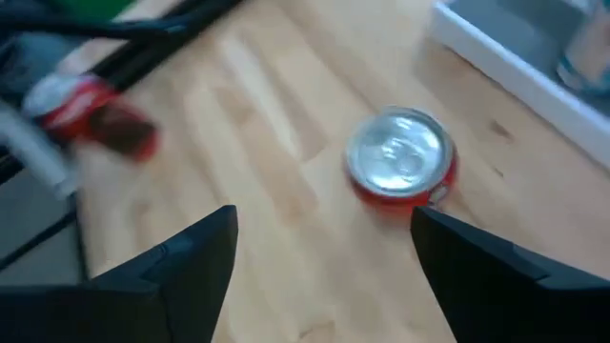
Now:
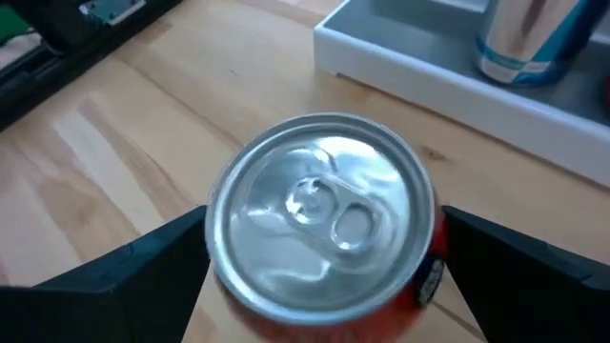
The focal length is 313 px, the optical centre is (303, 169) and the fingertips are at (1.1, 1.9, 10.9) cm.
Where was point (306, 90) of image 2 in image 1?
[414, 52]
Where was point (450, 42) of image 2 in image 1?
[547, 40]
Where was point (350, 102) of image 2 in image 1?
[448, 73]
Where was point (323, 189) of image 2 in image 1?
[400, 145]
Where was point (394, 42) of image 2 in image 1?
[500, 32]
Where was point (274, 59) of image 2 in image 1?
[395, 20]
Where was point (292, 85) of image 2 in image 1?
[404, 47]
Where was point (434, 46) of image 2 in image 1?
[532, 41]
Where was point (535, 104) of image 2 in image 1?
[591, 112]
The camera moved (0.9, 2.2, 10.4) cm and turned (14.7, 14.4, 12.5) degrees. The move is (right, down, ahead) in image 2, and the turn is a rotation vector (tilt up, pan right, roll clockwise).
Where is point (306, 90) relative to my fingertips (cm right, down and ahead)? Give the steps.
Same point in image 1: (414, 52)
Lens distortion: small
Without the rotation = (414, 52) rotated by (-14.7, -14.4, -12.5) degrees = (311, 130)
Parallax in y = 130 - 90 = 40 px
Pixels from centre = 130 - 169 = -39 px
Depth = (focal length · move down - pixels from centre · move ahead) / parallax = (313 · 2.2 - (-39) · 10.4) / 40 = (688.6 - (-405.6)) / 40 = 1094.2 / 40 = 27.4 cm
Right of the camera = (x - centre x) · depth / focal length = (306 - 303) · 27.4 / 313 = 0.3 cm
Down from the camera = (y - centre y) · depth / focal length = (90 - 169) · 27.4 / 313 = -6.9 cm
Offset = (right, down, depth) - fingertips = (0.3, -6.9, 27.4) - (1.1, 1.9, 10.9) = (-0.8, -8.8, 16.5) cm
Would the fingertips close on that exact spot? no
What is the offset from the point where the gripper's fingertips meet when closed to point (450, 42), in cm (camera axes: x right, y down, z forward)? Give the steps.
Same point in image 1: (547, 40)
Lens distortion: small
Without the rotation = (547, 40) rotated by (-14.7, -14.4, -12.5) degrees = (409, 105)
Parallax in y = 105 - 42 = 63 px
Pixels from centre = 105 - 169 = -64 px
Depth = (focal length · move down - pixels from centre · move ahead) / parallax = (313 · 2.2 - (-64) · 10.4) / 63 = (688.6 - (-665.6)) / 63 = 1354.2 / 63 = 21.5 cm
Right of the camera = (x - centre x) · depth / focal length = (450 - 303) · 21.5 / 313 = 10.1 cm
Down from the camera = (y - centre y) · depth / focal length = (42 - 169) · 21.5 / 313 = -8.7 cm
Offset = (right, down, depth) - fingertips = (10.1, -8.7, 21.5) - (1.1, 1.9, 10.9) = (9.0, -10.6, 10.6) cm
Would the fingertips close on that exact spot? no
